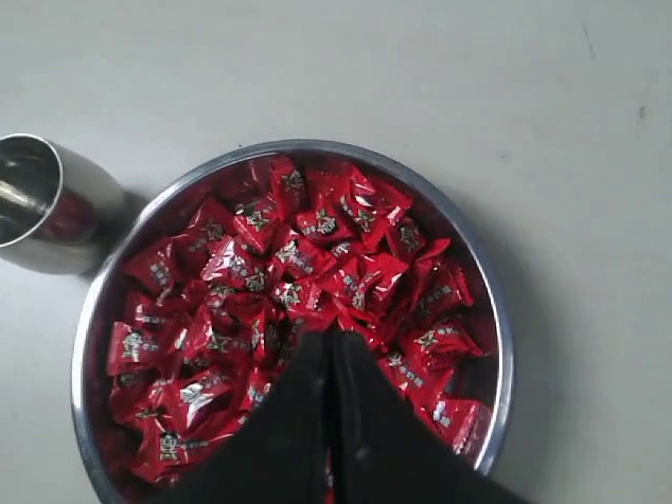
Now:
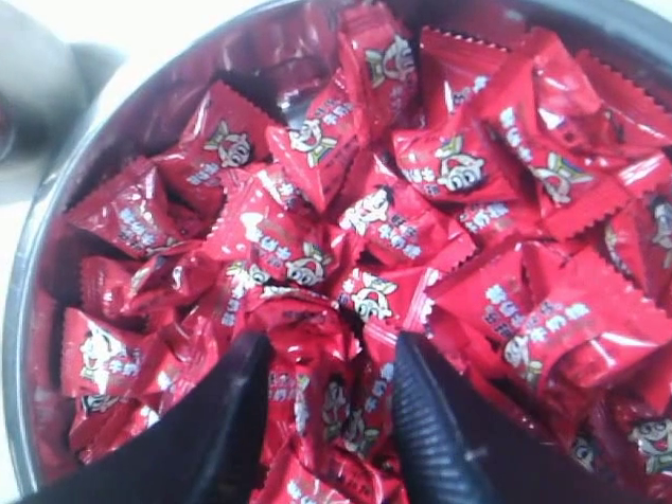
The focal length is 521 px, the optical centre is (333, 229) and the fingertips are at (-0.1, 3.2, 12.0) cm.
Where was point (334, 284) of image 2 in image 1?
[270, 291]
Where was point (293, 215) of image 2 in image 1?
[248, 255]
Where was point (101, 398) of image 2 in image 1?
[129, 376]
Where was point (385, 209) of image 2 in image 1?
[294, 249]
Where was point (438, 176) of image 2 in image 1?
[317, 228]
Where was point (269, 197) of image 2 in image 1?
[237, 246]
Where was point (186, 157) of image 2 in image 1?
[189, 235]
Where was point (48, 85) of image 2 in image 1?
[113, 206]
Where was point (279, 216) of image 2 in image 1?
[241, 254]
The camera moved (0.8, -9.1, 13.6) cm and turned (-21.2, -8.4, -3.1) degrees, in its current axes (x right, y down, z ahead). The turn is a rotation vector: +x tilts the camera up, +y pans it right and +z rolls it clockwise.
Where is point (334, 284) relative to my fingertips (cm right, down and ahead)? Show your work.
Match in image 1: (270, 291)
Lens distortion: small
With the camera's turn undone = (270, 291) rotated by (21.2, 8.4, 3.1) degrees = (349, 94)
Parallax in y = 94 - 284 = -190 px
Pixels from centre = 94 - 229 = -135 px
Depth = (focal length * move down - pixels from centre * move ahead) / parallax = (521 * (-9.1) - (-135) * 13.6) / (-190) = (-4741.1 - (-1836)) / (-190) = -2905.1 / (-190) = 15.3 cm
Right of the camera = (x - centre x) * depth / focal length = (334 - 333) * 15.3 / 521 = 0.0 cm
Down from the camera = (y - centre y) * depth / focal length = (284 - 229) * 15.3 / 521 = 1.6 cm
From the fingertips = (right, down, depth) - fingertips = (0.0, 1.6, 15.3) - (-0.1, 3.2, 12.0) = (0.1, -1.6, 3.3) cm
If I closed now, would that point be between the fingertips? no
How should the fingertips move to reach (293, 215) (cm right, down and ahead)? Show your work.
Match in image 1: (248, 255)
Lens distortion: small
With the camera's turn undone = (248, 255) rotated by (21.2, 8.4, 3.1) degrees = (328, 54)
Parallax in y = 54 - 215 = -161 px
Pixels from centre = 54 - 229 = -175 px
Depth = (focal length * move down - pixels from centre * move ahead) / parallax = (521 * (-9.1) - (-175) * 13.6) / (-161) = (-4741.1 - (-2380)) / (-161) = -2361.1 / (-161) = 14.7 cm
Right of the camera = (x - centre x) * depth / focal length = (293 - 333) * 14.7 / 521 = -1.1 cm
Down from the camera = (y - centre y) * depth / focal length = (215 - 229) * 14.7 / 521 = -0.4 cm
From the fingertips = (right, down, depth) - fingertips = (-1.1, -0.4, 14.7) - (-0.1, 3.2, 12.0) = (-1.0, -3.6, 2.7) cm
If I closed now, would that point be between the fingertips? no
